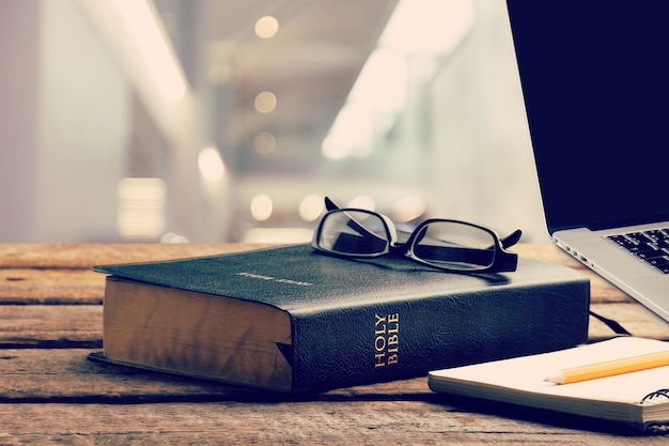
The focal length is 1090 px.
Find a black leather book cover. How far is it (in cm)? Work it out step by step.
Location: (389, 309)
Edges: (98, 271), (586, 326)
Apparent size = √((586 − 98)² + (326 − 271)²) = 491 px
Physical size ≈ 28.1 cm
Distance from the camera = focal length × physical size / apparent size = 1090 × 28.1 / 491 = 62.4 cm
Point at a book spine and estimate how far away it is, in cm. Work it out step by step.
Location: (434, 333)
Edges: (289, 358), (588, 307)
Apparent size = √((588 − 289)² + (358 − 307)²) = 303 px
Physical size ≈ 17.1 cm
Distance from the camera = focal length × physical size / apparent size = 1090 × 17.1 / 303 = 61.5 cm
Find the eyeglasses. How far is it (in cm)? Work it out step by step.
Location: (414, 243)
Edges: (317, 228), (516, 256)
Apparent size = √((516 − 317)² + (256 − 228)²) = 201 px
Physical size ≈ 13.5 cm
Distance from the camera = focal length × physical size / apparent size = 1090 × 13.5 / 201 = 73.2 cm
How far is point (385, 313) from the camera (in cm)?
59.5
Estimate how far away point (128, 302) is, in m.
0.644
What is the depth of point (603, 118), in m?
0.799
